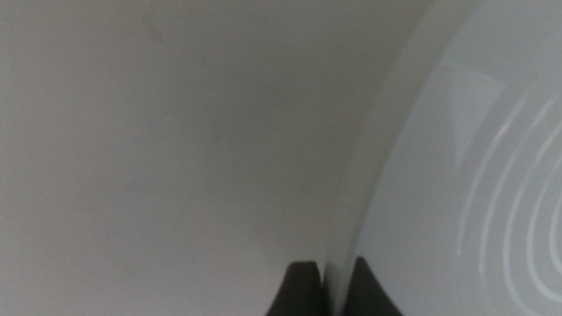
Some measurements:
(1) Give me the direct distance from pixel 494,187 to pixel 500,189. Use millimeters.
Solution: approximately 2 mm
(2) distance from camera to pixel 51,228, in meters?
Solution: approximately 0.130 m
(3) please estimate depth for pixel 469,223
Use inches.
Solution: approximately 5.7 in
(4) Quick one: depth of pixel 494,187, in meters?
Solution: approximately 0.143 m
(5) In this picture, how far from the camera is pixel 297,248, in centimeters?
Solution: approximately 14.6 cm
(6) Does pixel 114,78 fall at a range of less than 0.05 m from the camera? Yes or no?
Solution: no
